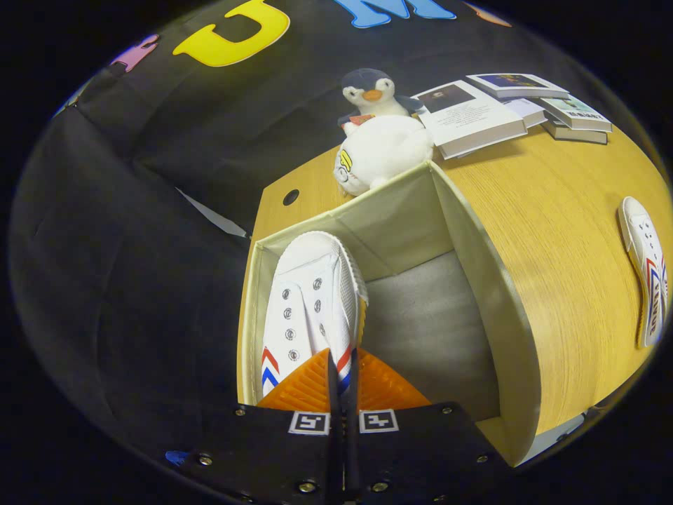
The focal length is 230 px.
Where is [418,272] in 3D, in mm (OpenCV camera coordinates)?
(111, 30, 296)

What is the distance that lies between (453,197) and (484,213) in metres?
0.189

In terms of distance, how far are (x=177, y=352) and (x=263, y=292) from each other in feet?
2.033

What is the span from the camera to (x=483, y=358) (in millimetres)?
198

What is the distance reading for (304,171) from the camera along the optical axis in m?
0.629

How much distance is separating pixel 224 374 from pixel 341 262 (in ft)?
2.558

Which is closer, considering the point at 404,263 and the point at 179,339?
the point at 404,263

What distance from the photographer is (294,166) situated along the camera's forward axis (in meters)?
0.727

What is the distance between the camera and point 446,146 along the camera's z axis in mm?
293

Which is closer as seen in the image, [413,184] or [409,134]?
[413,184]

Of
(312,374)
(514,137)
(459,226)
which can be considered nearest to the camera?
(312,374)

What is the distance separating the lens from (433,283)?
0.909ft

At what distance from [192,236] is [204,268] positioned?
14.4 cm

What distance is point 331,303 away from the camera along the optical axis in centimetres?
13.8

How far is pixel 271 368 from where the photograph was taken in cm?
13.6

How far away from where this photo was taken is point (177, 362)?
0.513 metres

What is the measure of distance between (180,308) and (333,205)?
61.1 cm

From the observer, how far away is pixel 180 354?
1.765ft

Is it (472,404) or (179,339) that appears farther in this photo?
(179,339)

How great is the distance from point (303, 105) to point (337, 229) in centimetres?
58.1

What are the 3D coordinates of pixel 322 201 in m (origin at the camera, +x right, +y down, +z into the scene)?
(-0.031, -0.130, 0.502)

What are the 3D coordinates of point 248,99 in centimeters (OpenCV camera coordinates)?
(-26.1, -51.7, 49.4)

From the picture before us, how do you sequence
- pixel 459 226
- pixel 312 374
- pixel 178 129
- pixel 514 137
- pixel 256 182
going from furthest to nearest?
1. pixel 256 182
2. pixel 178 129
3. pixel 514 137
4. pixel 459 226
5. pixel 312 374
